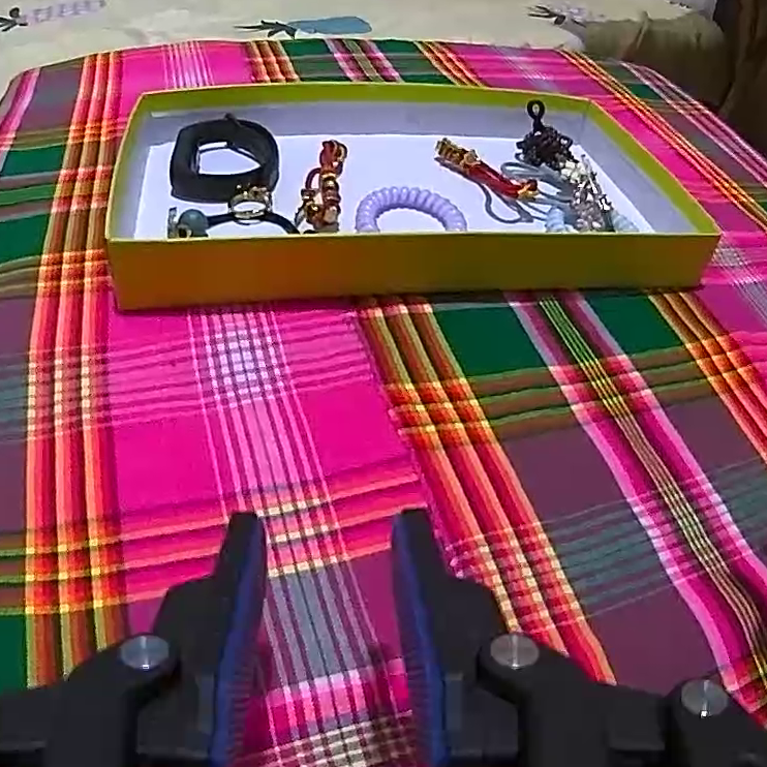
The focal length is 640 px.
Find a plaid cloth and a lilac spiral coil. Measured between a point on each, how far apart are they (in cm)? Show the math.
Plaid cloth: pixel (55, 456), depth ~ 19.6 cm
Lilac spiral coil: pixel (388, 198), depth ~ 29.6 cm
Offset across the image ~ 16.2 cm
Depth offset = 29.6 - 19.6 = 10.0 cm
Total distance = sqrt(offset across the image**2 + depth offset**2) = sqrt(16.2**2 + 10.0**2) = 19.0 cm
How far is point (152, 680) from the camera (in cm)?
7.2
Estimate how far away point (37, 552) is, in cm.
17.2
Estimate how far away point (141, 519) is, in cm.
18.4
